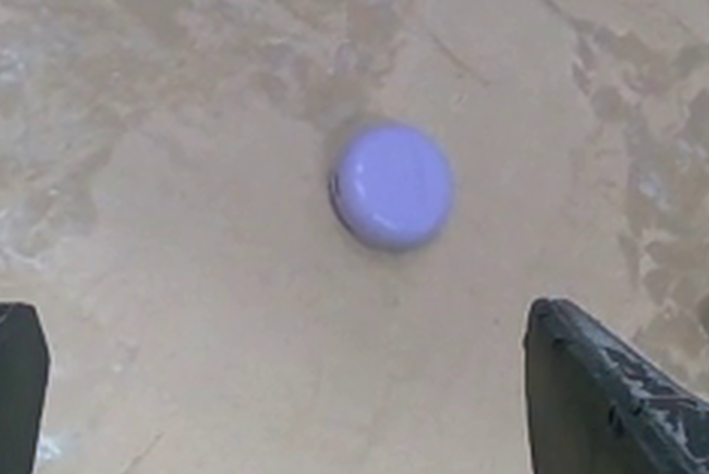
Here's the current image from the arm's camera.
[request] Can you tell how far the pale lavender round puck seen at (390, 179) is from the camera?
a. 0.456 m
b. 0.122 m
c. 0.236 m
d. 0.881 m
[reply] a. 0.456 m
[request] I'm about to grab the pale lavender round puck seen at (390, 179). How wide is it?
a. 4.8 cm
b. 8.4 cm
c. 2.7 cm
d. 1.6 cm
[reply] a. 4.8 cm
